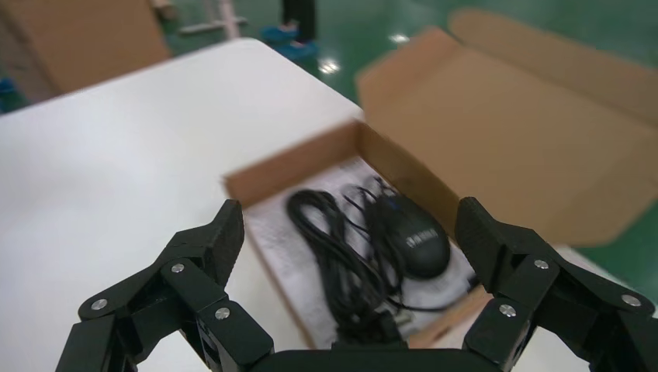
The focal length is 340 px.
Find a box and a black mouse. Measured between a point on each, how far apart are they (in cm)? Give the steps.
Box: pixel (513, 114), depth ≈ 34.6 cm
Black mouse: pixel (417, 238), depth ≈ 30.3 cm
Difference in the image plane ≈ 16.4 cm
Depth difference = 34.6 - 30.3 = 4.3 cm
Straight-line distance = √(difference in the image plane² + depth difference²) = √(16.4² + 4.3²) = 17.0 cm
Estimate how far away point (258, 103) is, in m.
0.537
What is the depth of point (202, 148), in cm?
46.7
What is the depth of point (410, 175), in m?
0.361
